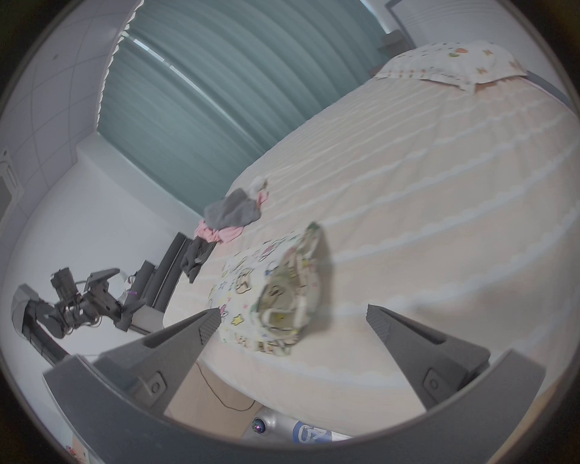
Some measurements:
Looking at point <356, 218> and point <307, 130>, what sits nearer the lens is point <356, 218>.
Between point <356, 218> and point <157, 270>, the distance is 249.4 cm.
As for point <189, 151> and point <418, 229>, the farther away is point <189, 151>.
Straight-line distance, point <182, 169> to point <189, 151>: 32.3 cm.
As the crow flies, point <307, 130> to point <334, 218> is 80.1 cm.
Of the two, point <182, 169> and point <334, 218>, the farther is point <182, 169>.
